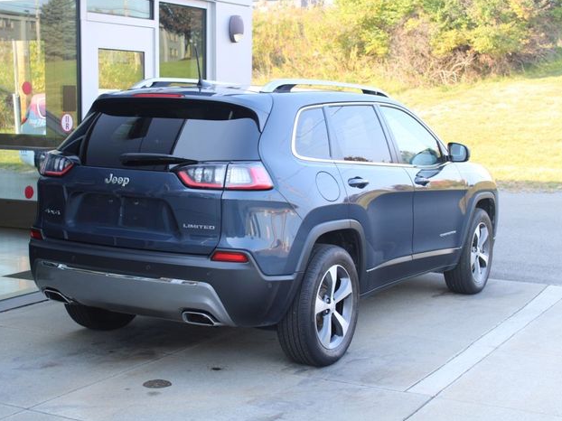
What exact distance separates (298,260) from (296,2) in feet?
112

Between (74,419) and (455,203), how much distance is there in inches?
153

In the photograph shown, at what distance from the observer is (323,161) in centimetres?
559

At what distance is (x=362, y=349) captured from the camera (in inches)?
236

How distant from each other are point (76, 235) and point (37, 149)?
5.09m

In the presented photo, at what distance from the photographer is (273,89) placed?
5.64m

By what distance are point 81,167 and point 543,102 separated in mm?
26720

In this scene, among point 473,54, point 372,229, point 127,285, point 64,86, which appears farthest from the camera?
point 473,54

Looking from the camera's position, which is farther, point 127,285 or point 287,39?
point 287,39

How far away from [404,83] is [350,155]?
28696 mm

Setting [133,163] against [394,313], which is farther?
[394,313]

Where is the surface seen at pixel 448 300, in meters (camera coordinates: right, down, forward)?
(1.45, 0.78, 7.63)

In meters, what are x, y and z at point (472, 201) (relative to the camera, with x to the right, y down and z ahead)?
(1.65, -0.07, 7.59)

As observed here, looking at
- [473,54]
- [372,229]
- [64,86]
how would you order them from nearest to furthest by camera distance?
1. [372,229]
2. [64,86]
3. [473,54]

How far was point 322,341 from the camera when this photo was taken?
5514mm

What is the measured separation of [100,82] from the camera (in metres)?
9.75

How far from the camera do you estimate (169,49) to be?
10.8m

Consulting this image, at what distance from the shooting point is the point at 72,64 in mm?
9592

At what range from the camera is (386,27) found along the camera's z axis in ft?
114

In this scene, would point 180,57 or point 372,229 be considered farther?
point 180,57

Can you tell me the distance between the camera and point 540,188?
1737 cm

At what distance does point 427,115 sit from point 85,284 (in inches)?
988

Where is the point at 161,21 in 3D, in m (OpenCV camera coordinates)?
(-1.43, -2.27, 10.54)
